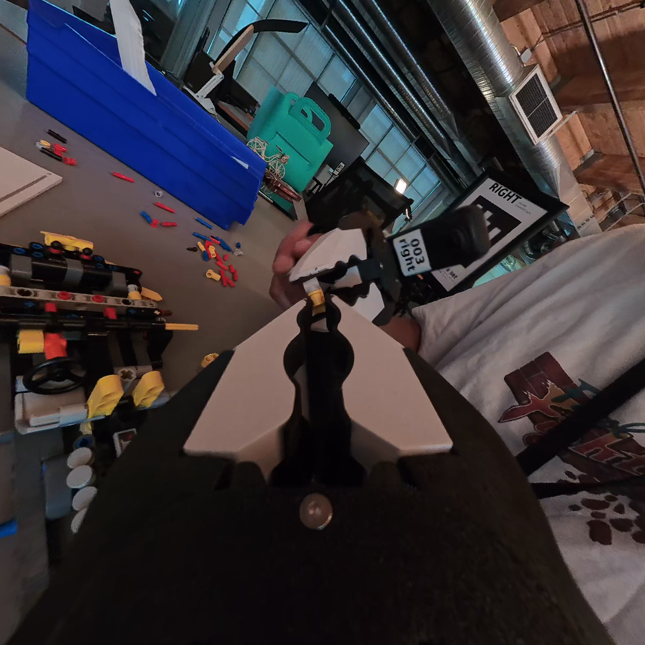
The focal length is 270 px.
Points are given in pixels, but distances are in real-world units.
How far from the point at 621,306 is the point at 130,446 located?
1.346 ft

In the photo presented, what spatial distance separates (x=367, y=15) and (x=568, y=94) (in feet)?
10.295

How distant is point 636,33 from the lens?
241.5 centimetres

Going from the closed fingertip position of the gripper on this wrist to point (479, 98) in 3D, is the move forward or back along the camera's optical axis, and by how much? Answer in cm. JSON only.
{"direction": "forward", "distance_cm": 388.5}

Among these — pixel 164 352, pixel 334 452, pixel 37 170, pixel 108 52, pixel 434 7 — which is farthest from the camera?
pixel 434 7

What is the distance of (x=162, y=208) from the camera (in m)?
0.362

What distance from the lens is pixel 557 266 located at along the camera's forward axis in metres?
0.347

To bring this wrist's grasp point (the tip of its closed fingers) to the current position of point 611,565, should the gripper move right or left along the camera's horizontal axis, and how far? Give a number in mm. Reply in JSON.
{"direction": "right", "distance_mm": 209}

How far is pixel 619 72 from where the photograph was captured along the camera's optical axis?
8.892ft

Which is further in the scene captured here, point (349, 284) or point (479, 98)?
point (479, 98)

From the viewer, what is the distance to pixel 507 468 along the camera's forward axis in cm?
6.0

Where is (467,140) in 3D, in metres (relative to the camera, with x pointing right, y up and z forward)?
(2.528, 3.174, 4.730)

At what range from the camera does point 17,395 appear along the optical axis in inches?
4.87

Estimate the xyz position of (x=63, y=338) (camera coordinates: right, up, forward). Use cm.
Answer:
(-13.4, -0.8, 14.0)

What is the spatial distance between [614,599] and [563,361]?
7.28 inches

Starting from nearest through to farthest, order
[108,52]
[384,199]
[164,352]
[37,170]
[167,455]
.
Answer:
[167,455], [164,352], [37,170], [108,52], [384,199]

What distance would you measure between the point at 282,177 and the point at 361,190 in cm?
39.9

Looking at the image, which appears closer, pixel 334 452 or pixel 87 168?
pixel 334 452

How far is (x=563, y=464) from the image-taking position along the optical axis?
0.799ft

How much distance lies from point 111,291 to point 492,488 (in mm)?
241

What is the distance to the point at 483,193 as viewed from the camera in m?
0.717

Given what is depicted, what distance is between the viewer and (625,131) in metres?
2.481

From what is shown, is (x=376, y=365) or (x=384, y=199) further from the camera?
(x=384, y=199)

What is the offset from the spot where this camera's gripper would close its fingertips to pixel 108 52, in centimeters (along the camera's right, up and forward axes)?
(-33.5, 40.8, 27.1)

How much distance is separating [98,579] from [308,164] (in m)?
1.433

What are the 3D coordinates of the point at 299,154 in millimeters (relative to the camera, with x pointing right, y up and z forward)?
(-103, 753, 1215)

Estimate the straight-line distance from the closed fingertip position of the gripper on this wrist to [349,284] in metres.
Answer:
0.090
